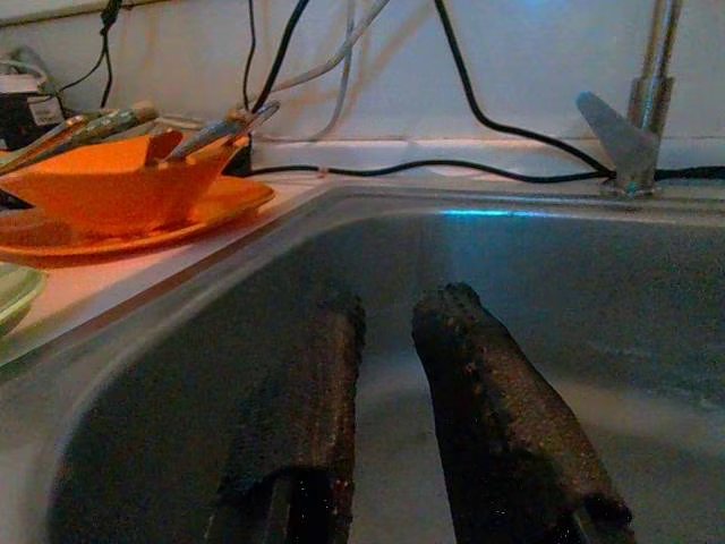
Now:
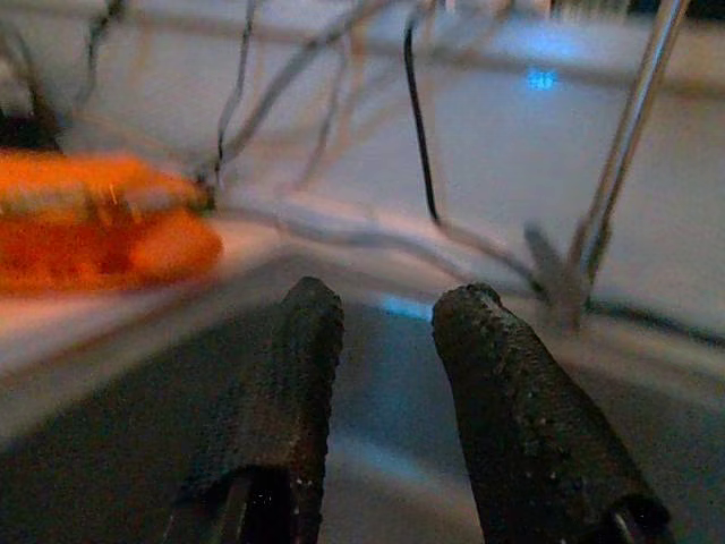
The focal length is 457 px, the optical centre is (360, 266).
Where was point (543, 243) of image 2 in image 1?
[599, 113]
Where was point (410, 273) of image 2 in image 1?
[461, 185]
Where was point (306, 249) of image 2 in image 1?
[352, 185]
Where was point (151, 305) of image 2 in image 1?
[220, 249]
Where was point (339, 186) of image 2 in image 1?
[370, 118]
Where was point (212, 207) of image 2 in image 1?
[250, 170]
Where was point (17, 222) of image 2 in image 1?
[81, 188]
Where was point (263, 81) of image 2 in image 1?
[274, 28]
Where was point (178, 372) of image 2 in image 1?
[261, 301]
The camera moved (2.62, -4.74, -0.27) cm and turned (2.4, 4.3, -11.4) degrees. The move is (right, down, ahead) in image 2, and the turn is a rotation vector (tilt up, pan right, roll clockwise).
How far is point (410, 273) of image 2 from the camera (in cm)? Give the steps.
Match in image 1: (461, 185)
Lens distortion: small
Without the rotation = (461, 185) rotated by (-2.4, -4.3, 11.4) degrees = (437, 223)
Disparity in y = 223 - 273 = -50 px
Pixels from centre = 223 - 266 = -43 px
Depth = (focal length * move down - pixels from centre * move ahead) / disparity = (457 * (-4.74) - (-43) * (-0.27)) / (-50) = (-2166.18 - 11.61) / (-50) = -2177.79 / (-50) = 43.6 cm
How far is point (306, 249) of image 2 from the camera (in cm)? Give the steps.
Match in image 1: (352, 185)
Lens distortion: small
Without the rotation = (352, 185) rotated by (-2.4, -4.3, 11.4) degrees = (332, 201)
Disparity in y = 201 - 249 = -48 px
Pixels from centre = 201 - 266 = -65 px
Depth = (focal length * move down - pixels from centre * move ahead) / disparity = (457 * (-4.74) - (-65) * (-0.27)) / (-48) = (-2166.18 - 17.55) / (-48) = -2183.73 / (-48) = 45.5 cm
